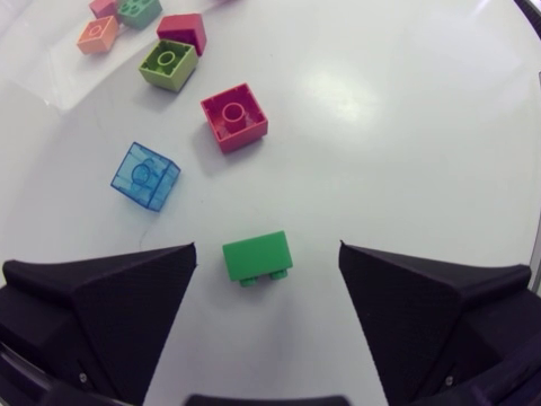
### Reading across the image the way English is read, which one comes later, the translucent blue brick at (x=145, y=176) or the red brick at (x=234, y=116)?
the red brick

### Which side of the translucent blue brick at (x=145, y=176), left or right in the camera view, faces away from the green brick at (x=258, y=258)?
left

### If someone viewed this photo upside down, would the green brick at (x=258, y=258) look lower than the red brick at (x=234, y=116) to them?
no

